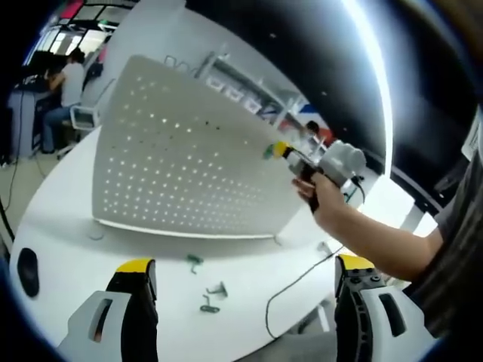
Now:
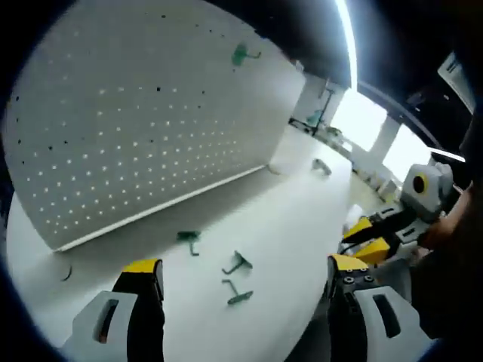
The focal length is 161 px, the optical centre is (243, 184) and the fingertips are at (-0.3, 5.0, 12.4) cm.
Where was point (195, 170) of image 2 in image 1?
[215, 216]
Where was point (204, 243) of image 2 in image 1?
[203, 268]
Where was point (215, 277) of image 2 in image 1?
[199, 291]
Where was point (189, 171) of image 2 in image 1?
[211, 215]
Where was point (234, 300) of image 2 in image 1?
[205, 308]
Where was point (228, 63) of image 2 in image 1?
[260, 154]
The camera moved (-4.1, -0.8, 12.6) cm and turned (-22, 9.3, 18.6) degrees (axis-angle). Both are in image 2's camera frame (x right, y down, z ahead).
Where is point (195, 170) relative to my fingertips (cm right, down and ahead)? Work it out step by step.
In image 1: (215, 216)
Lens distortion: small
Without the rotation = (215, 216) rotated by (22, -9.3, -18.6) degrees = (190, 166)
Disparity in x = 190 - 195 = -5 px, too small to triangulate
Depth by eye ≈ 32.2 cm
Right of the camera ≈ -10.0 cm
Down from the camera ≈ -2.8 cm
Offset = (right, down, depth) - fingertips = (-10.0, -2.8, 32.2) - (-0.3, 5.0, 12.4) = (-9.7, -7.8, 19.8) cm
Is that point where the fingertips would close? no
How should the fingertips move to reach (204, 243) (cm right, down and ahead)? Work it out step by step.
In image 1: (203, 268)
Lens distortion: too large to triangulate
Depth by eye ≈ 27.3 cm
Right of the camera ≈ -7.2 cm
Down from the camera ≈ 10.9 cm
Offset = (right, down, depth) - fingertips = (-7.2, 10.9, 27.3) - (-0.3, 5.0, 12.4) = (-6.9, 5.9, 14.9) cm
Is that point where the fingertips would close? no
